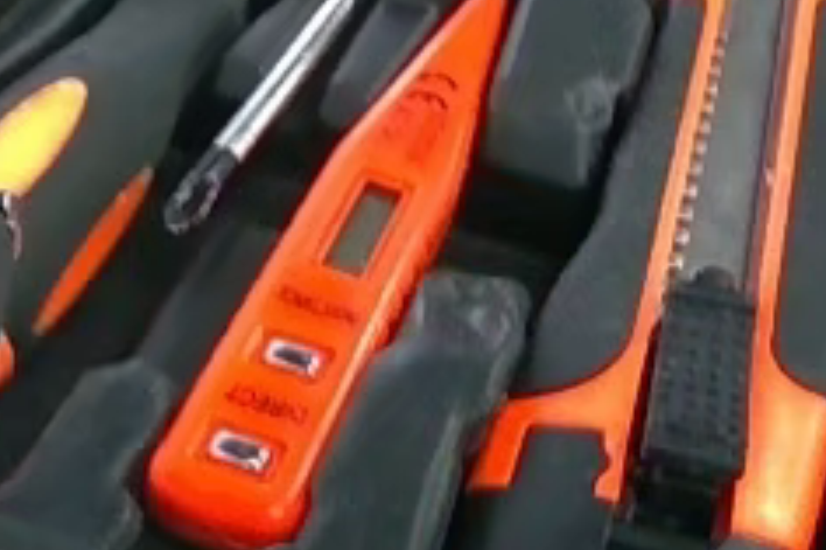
[INFO] the short orange screwdriver physical width (cm): 1.8
[INFO] the short orange screwdriver camera depth (cm): 16.6
[INFO] the utility knife depth (cm): 17.4
